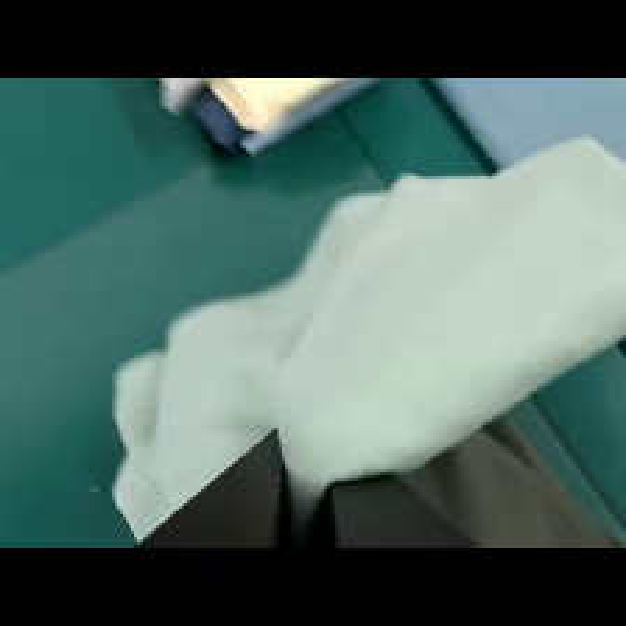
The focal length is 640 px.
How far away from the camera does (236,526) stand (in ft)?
0.36

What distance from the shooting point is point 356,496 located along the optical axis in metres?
0.13

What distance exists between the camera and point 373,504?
0.407ft

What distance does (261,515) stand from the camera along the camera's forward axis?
0.387 feet

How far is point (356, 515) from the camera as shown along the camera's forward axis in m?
0.13

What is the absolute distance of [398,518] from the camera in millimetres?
116

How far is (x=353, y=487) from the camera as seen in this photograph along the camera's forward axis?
5.25 inches
